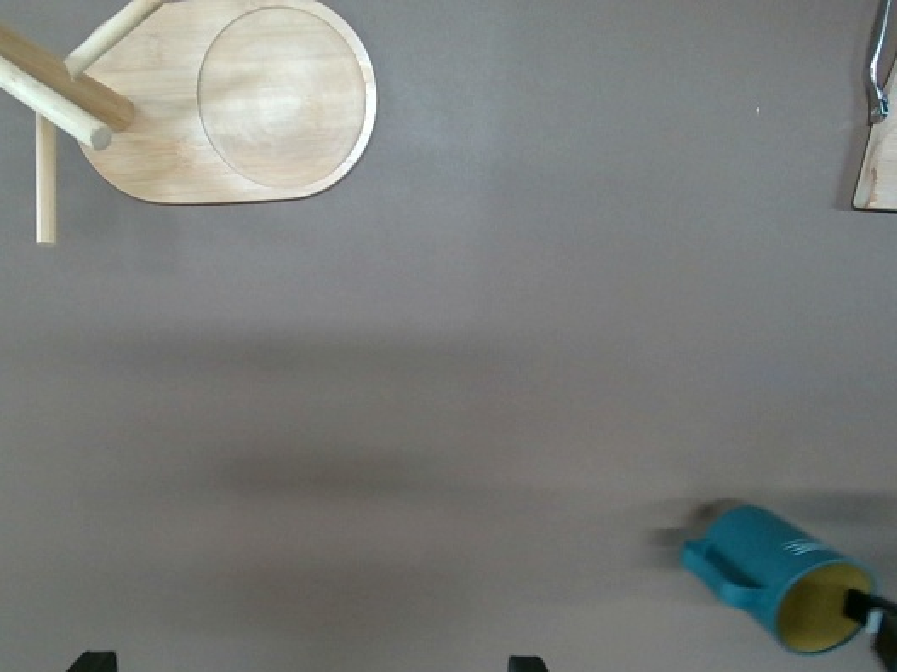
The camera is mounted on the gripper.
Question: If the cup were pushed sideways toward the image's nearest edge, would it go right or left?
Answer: right

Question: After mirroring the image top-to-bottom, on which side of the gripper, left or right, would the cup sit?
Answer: right

